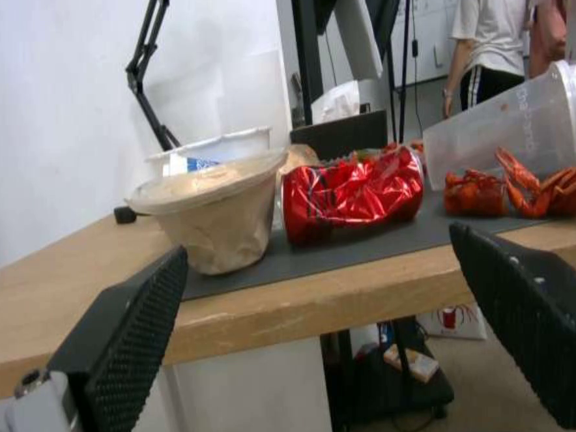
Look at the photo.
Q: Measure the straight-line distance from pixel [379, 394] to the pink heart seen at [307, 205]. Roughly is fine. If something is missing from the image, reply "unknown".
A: unknown
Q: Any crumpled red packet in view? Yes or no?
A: yes
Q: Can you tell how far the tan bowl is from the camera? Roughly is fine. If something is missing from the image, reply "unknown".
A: 23 cm
